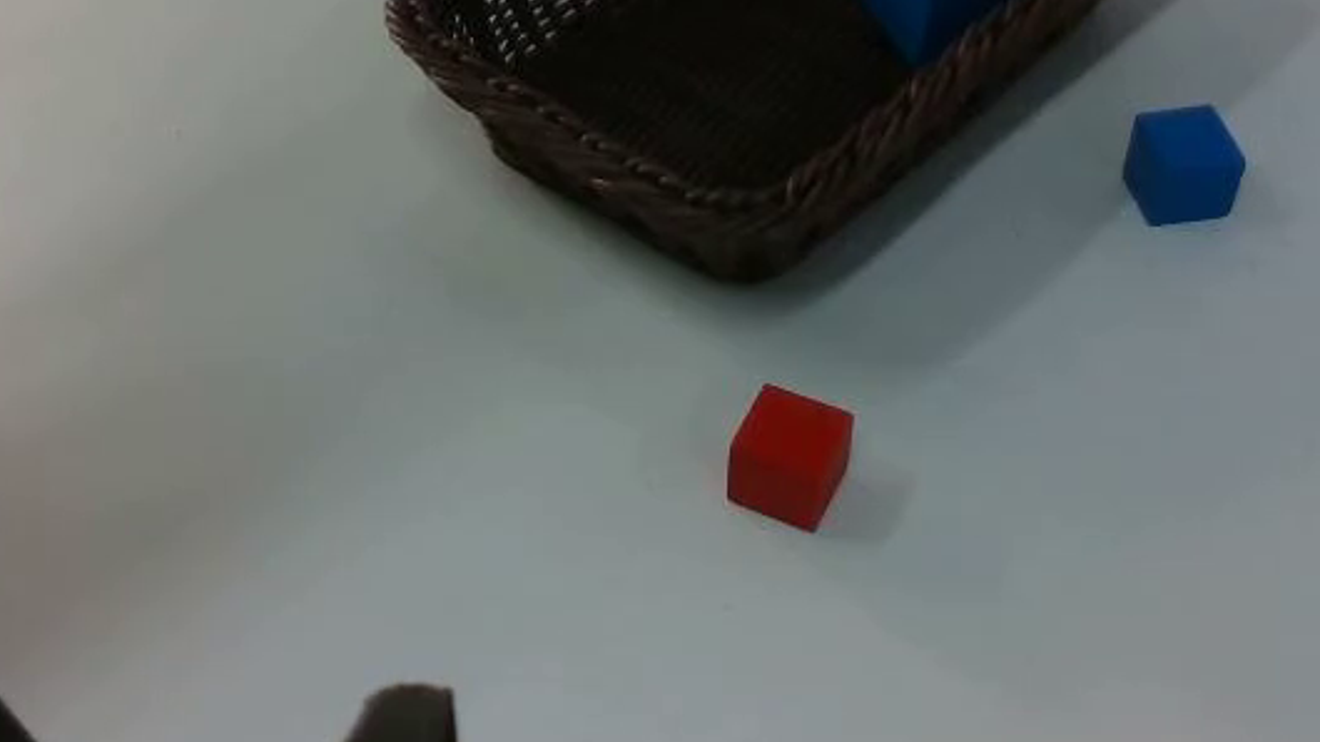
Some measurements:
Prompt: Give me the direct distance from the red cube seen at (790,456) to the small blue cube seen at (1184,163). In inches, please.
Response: Straight line: 7.4 in.

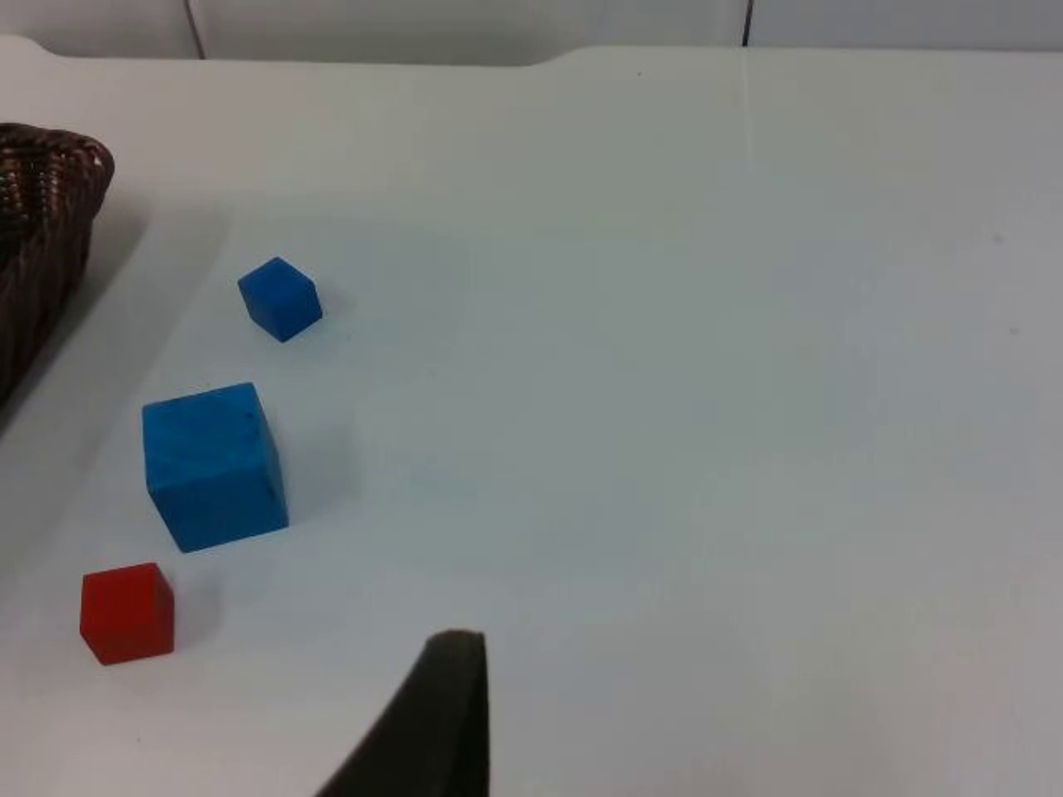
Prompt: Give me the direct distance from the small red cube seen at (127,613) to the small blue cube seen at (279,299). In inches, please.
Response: Straight line: 7.4 in.

